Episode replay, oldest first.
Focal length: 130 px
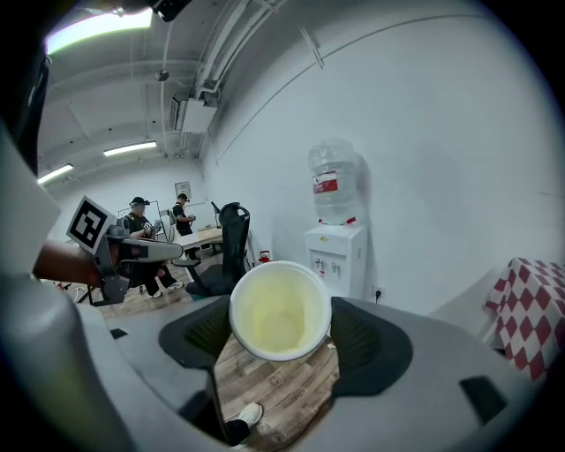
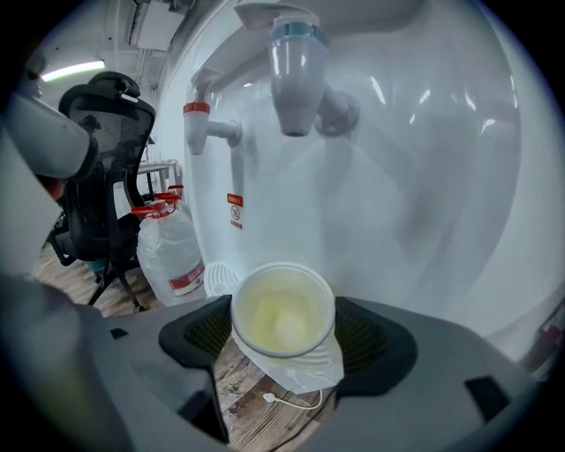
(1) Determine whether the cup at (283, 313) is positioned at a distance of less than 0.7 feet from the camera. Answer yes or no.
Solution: Yes
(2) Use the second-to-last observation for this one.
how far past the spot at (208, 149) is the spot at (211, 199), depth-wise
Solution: About 1.6 feet
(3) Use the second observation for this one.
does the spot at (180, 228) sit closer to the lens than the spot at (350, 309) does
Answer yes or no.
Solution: No
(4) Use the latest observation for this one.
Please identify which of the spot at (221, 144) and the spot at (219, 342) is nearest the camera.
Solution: The spot at (219, 342)
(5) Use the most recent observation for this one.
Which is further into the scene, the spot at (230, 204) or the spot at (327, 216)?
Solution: The spot at (230, 204)
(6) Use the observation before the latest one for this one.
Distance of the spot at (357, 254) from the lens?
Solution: About 2.1 feet
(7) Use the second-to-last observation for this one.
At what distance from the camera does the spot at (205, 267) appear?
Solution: About 8.4 feet
